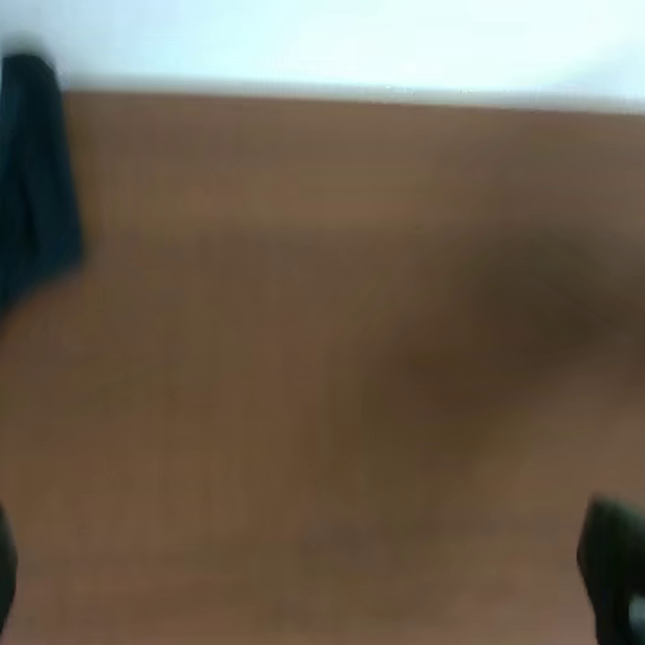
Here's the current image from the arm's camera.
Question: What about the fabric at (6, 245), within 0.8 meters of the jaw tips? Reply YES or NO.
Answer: YES

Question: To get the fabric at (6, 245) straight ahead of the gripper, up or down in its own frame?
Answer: down

